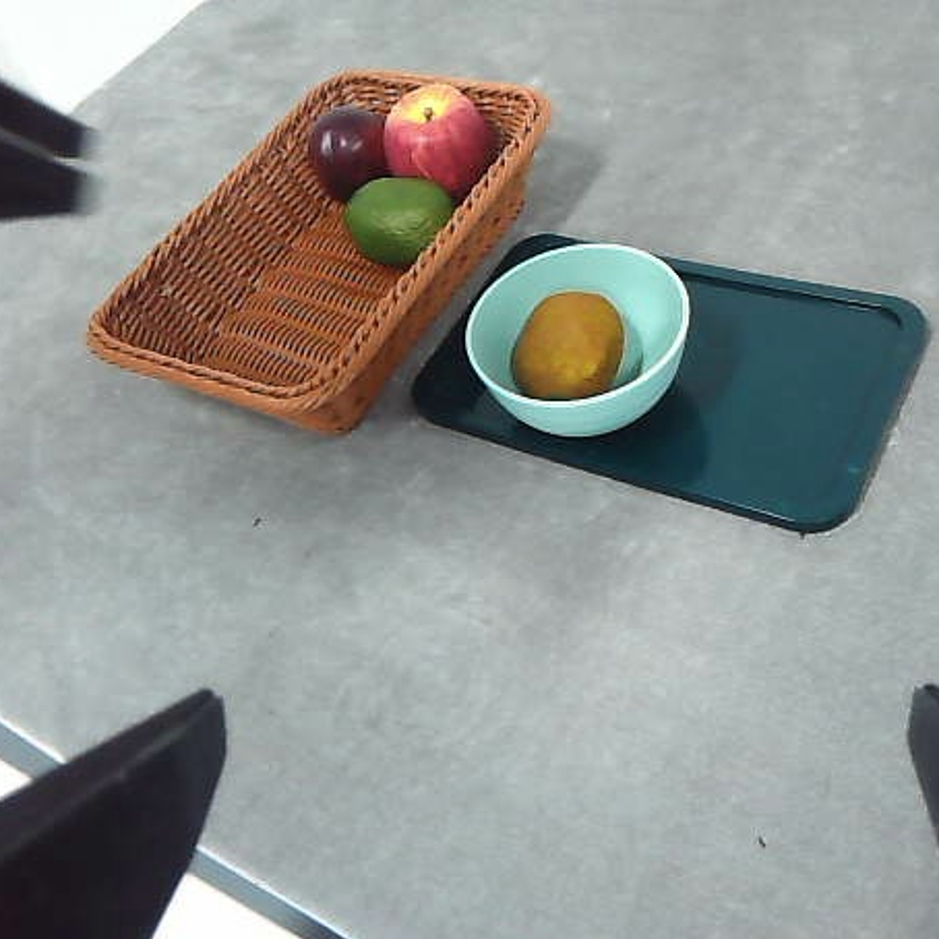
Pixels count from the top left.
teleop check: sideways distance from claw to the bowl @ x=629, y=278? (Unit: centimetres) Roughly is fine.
Approximately 4 centimetres to the right.

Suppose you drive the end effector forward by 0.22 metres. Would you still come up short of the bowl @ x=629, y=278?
yep

